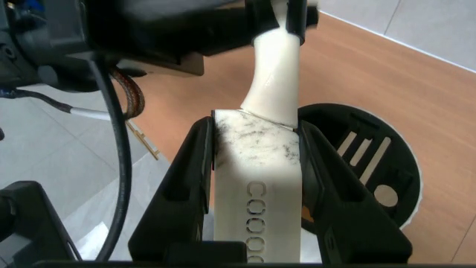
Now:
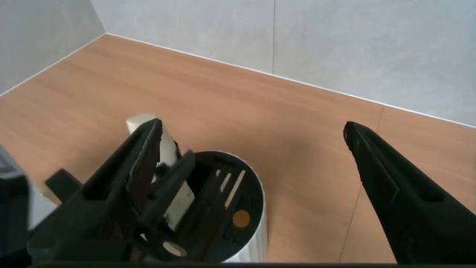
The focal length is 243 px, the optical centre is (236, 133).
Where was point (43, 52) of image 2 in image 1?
out of view
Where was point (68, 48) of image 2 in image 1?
out of view
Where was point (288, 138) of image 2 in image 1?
[390, 113]
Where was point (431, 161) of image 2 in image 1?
out of view
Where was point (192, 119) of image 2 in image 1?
hidden
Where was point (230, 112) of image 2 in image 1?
[323, 71]
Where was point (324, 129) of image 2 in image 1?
[440, 112]
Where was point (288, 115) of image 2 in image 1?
[394, 87]
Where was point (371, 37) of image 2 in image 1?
out of view
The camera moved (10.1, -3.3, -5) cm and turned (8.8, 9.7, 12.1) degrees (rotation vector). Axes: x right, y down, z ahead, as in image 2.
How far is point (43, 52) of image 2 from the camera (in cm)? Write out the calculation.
Match in image 1: out of view, so can't triangulate
Estimated depth ~ 88.4 cm
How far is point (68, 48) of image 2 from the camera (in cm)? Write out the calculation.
Match in image 1: out of view, so can't triangulate
Estimated depth ~ 94.6 cm
